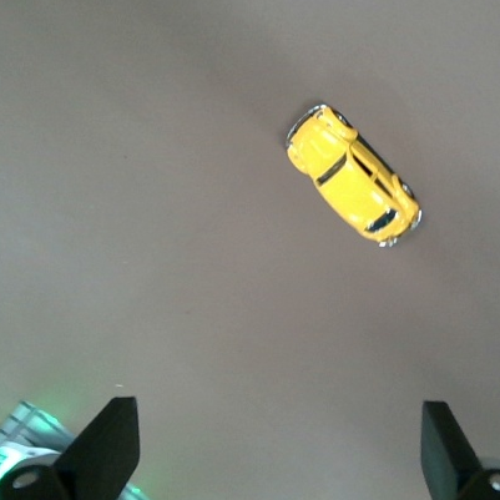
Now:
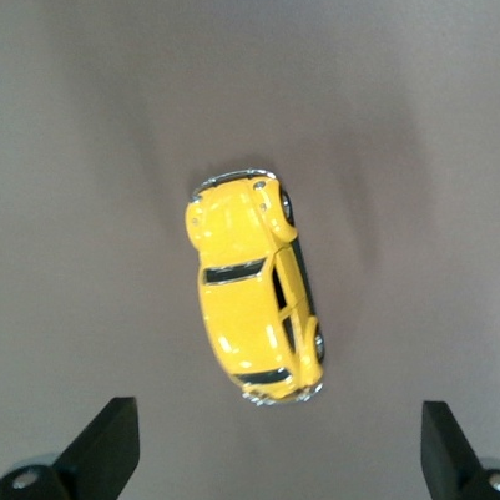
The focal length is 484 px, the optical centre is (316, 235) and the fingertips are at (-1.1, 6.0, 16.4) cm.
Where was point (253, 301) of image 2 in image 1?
[352, 181]
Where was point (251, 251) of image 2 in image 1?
[335, 154]
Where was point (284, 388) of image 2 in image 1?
[399, 224]
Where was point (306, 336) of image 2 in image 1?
[394, 186]
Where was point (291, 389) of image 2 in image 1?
[403, 224]
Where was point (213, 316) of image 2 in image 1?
[337, 203]
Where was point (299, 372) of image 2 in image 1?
[402, 208]
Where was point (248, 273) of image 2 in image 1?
[341, 166]
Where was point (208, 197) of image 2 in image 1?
[296, 140]
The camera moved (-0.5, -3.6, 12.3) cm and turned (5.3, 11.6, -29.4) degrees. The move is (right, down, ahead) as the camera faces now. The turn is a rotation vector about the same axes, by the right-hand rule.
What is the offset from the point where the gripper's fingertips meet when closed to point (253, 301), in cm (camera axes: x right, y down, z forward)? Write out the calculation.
Match in image 1: (352, 181)
Lens distortion: small
Corrected for the turn = (352, 181) rotated by (-5.3, -11.6, 29.4) degrees = (268, 224)
Disparity in y = 224 - 301 = -77 px
Pixels from centre = 224 - 235 = -11 px
Depth = (focal length · move down - pixels from centre · move ahead) / disparity = (484 · (-3.6) - (-11) · 12.3) / (-77) = (-1742.4 - (-135.3)) / (-77) = -1607.1 / (-77) = 20.9 cm
Right of the camera = (x - centre x) · depth / focal length = (253 - 316) · 20.9 / 484 = -2.7 cm
Down from the camera = (y - centre y) · depth / focal length = (301 - 235) · 20.9 / 484 = 2.8 cm
From the fingertips = (right, down, depth) - fingertips = (-2.7, 2.8, 20.9) - (-1.1, 6.0, 16.4) = (-1.6, -3.2, 4.5) cm
Between the fingers? no
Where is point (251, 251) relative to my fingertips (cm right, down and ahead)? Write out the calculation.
Match in image 1: (335, 154)
Lens distortion: small
Corrected for the turn = (335, 154) rotated by (-5.3, -11.6, 29.4) degrees = (267, 192)
Disparity in y = 192 - 251 = -59 px
Pixels from centre = 192 - 235 = -43 px
Depth = (focal length · move down - pixels from centre · move ahead) / disparity = (484 · (-3.6) - (-43) · 12.3) / (-59) = (-1742.4 - (-528.9)) / (-59) = -1213.5 / (-59) = 20.6 cm
Right of the camera = (x - centre x) · depth / focal length = (251 - 316) · 20.6 / 484 = -2.8 cm
Down from the camera = (y - centre y) · depth / focal length = (251 - 235) · 20.6 / 484 = 0.7 cm
From the fingertips = (right, down, depth) - fingertips = (-2.8, 0.7, 20.6) - (-1.1, 6.0, 16.4) = (-1.7, -5.3, 4.2) cm
Between the fingers? no
